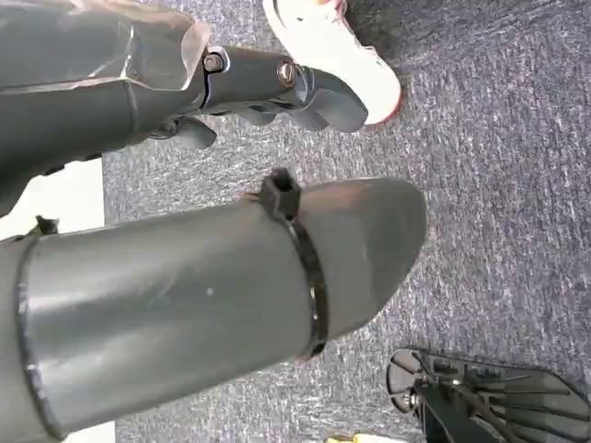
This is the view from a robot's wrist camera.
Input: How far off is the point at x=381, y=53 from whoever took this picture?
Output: 25.3 inches
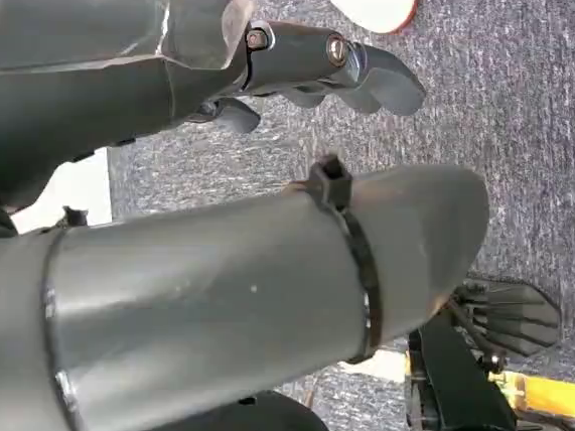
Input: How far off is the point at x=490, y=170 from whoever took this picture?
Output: 22.2 inches
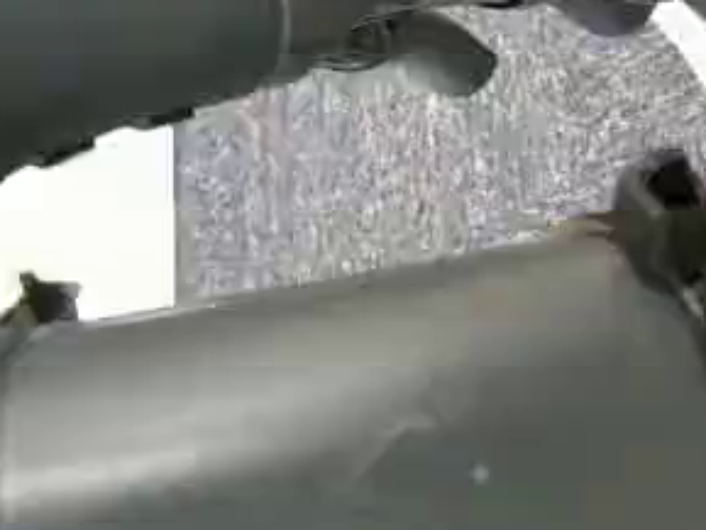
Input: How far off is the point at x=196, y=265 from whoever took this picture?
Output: 48.9 inches
